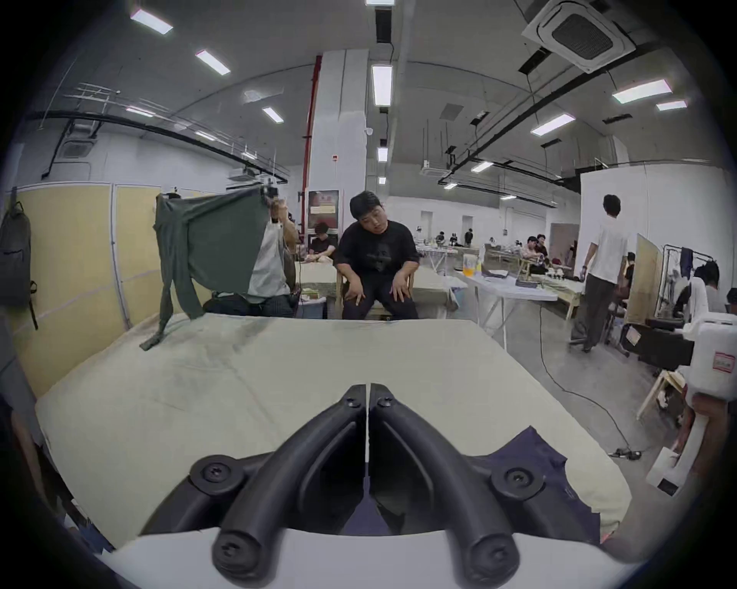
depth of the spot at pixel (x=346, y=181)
3.71 m
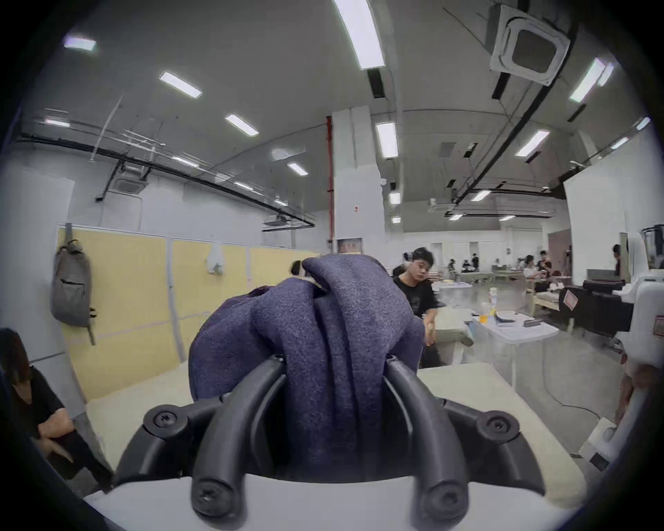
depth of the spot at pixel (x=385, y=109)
4.13 m
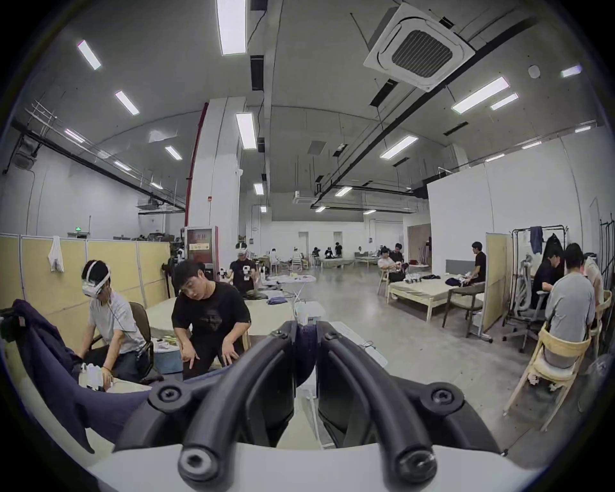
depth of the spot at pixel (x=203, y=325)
1.09 m
